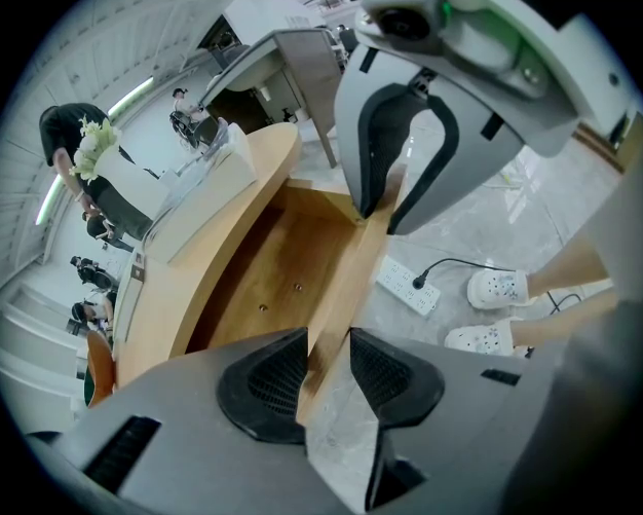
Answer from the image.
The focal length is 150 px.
<question>I'd like the distance from the camera to the spot at pixel (352,220).</question>
<answer>Along the camera's viewing axis, the spot at pixel (352,220) is 6.9 inches out.</answer>
<question>How much more remote from the camera is the spot at pixel (307,129) than the spot at pixel (331,220)?</question>
<answer>Relative to the spot at pixel (331,220), the spot at pixel (307,129) is further back by 26.9 inches.</answer>
<question>What's the depth to the spot at pixel (375,213)?</question>
<answer>The spot at pixel (375,213) is at a depth of 4.5 inches.</answer>
<question>Identify the one closer to the camera: the spot at pixel (386,289) or the spot at pixel (240,147).</question>
<answer>Depth-wise, of the spot at pixel (386,289) and the spot at pixel (240,147), the nearer is the spot at pixel (240,147).</answer>
<question>How far from the camera would you say the spot at pixel (256,216) is?</question>
<answer>The depth at the spot at pixel (256,216) is 5.5 inches.</answer>
